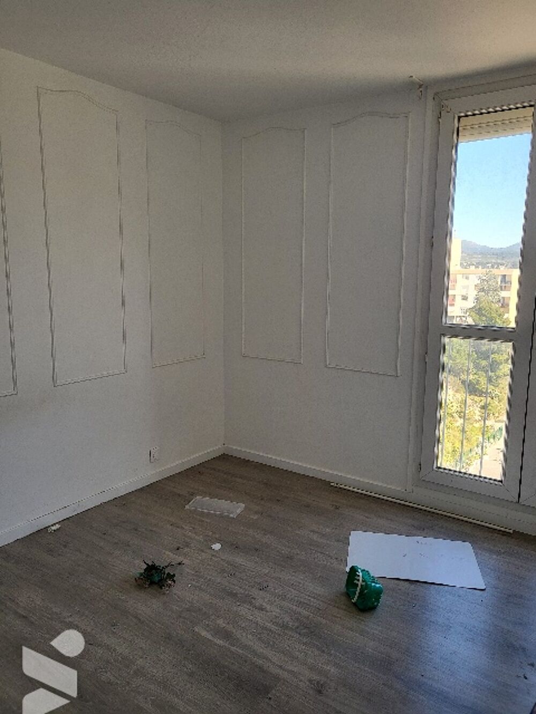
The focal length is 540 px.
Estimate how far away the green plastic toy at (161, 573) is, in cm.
247.6
